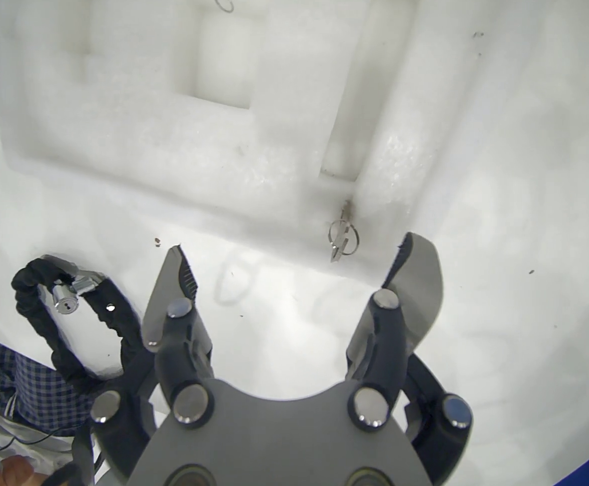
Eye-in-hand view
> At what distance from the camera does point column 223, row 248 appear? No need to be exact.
21 centimeters
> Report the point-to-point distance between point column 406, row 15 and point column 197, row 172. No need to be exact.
15 centimeters
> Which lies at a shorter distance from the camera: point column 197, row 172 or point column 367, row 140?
Point column 367, row 140
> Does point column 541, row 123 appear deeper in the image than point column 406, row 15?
Yes
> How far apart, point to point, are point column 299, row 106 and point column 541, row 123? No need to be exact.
15 centimeters
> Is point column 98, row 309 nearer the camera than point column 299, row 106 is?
No
